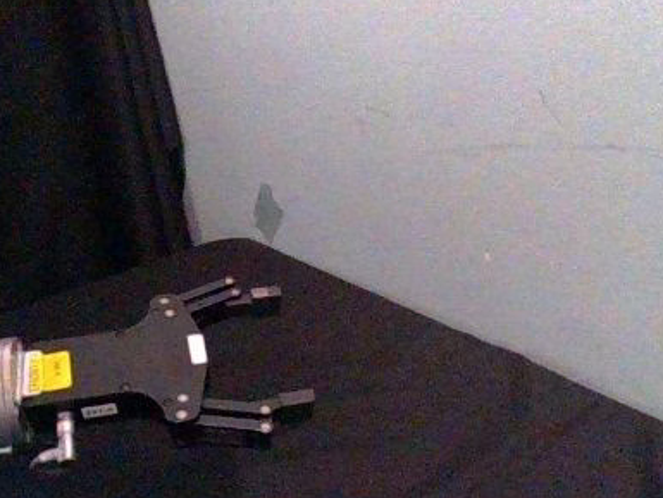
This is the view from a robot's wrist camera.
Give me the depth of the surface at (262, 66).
about 73.5 cm
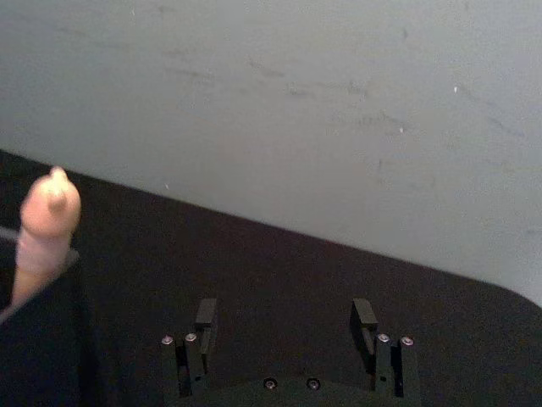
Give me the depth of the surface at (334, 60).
about 34.1 cm
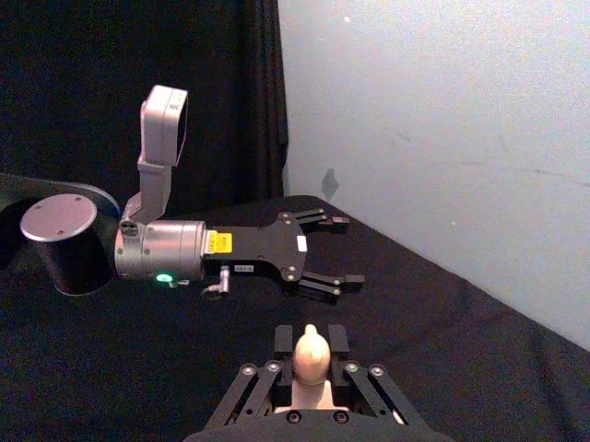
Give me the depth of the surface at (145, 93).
about 80.3 cm
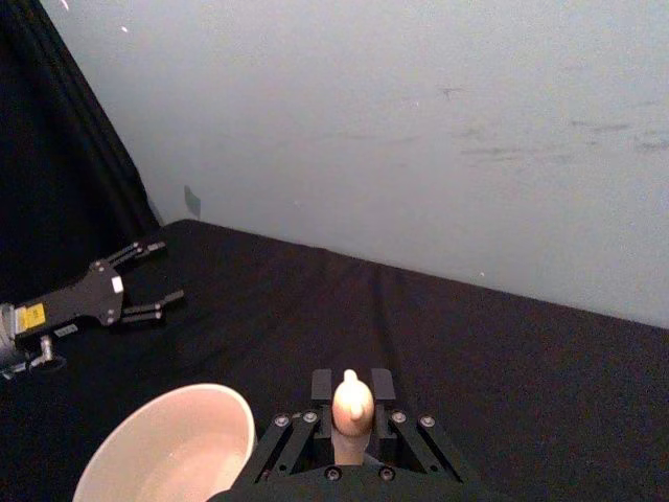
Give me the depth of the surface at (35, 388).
about 52.0 cm
